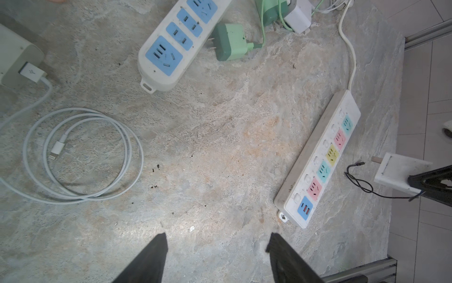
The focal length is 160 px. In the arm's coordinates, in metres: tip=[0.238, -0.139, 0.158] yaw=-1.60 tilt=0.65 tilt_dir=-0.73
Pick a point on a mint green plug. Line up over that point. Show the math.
Mint green plug: at (231, 45)
Going straight down, the gripper lands at: (174, 187)
Error right in the image ≈ 0.075 m
Error up in the image ≈ 0.193 m
Image right, in the arm's axes = (cos(yaw), sin(yaw)) = (cos(-1.60), sin(-1.60)) = (-0.029, -1.000)
Image up, in the arm's axes = (-sin(yaw), cos(yaw)) = (1.000, -0.029)
Move = error right · image right + error up · image up = 0.075 · (-0.029, -1.000) + 0.193 · (1.000, -0.029) = (0.191, -0.081) m
New position = tip + move = (0.238, -0.139) + (0.191, -0.081) = (0.429, -0.220) m
Length of the move = √(0.191² + (-0.081)²) = 0.207 m
Lined up before moving (within 0.02 m)? 0.207 ≥ 0.02, so no
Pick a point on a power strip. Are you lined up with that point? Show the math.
Power strip: at (297, 199)
Going straight down, the gripper lands at: (174, 187)
Error right in the image ≈ 0.217 m
Error up in the image ≈ -0.038 m
Image right, in the arm's axes = (cos(yaw), sin(yaw)) = (cos(-1.60), sin(-1.60)) = (-0.029, -1.000)
Image up, in the arm's axes = (-sin(yaw), cos(yaw)) = (1.000, -0.029)
Move = error right · image right + error up · image up = 0.217 · (-0.029, -1.000) + (-0.038) · (1.000, -0.029) = (-0.044, -0.216) m
New position = tip + move = (0.238, -0.139) + (-0.044, -0.216) = (0.194, -0.355) m
Length of the move = √((-0.044)² + (-0.216)²) = 0.220 m
Lined up (within 0.02 m)? 0.220 ≥ 0.02, so no
